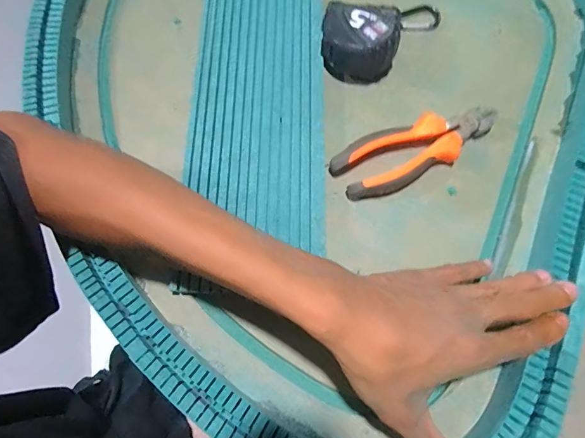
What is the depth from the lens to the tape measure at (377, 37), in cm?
39.1
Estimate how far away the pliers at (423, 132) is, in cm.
35.1
